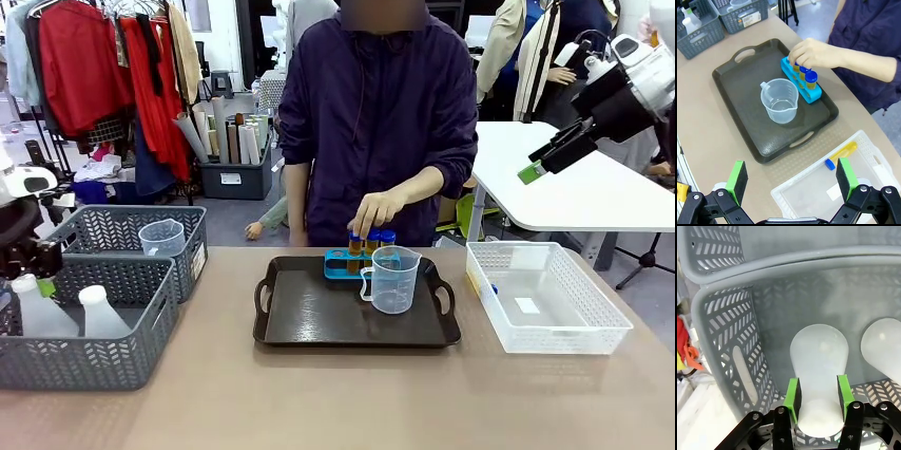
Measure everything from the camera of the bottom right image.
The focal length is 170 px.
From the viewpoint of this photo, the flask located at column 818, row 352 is 7 in away.
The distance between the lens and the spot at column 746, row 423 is 4 in.
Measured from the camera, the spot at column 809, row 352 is 7 in away.
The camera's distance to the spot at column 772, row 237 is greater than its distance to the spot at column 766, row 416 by 4 in.
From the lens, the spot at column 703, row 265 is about 5 in away.
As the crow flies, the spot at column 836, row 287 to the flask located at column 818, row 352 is 4 in.
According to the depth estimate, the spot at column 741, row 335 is 8 in from the camera.
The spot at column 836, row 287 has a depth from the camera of 9 in.
